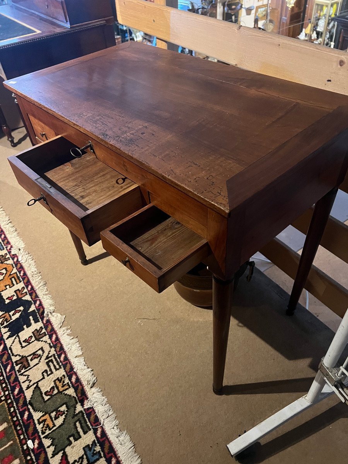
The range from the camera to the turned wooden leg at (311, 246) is 1.87 m.
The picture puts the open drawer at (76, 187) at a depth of 1.75 m.
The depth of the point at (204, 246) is 1.46 m.
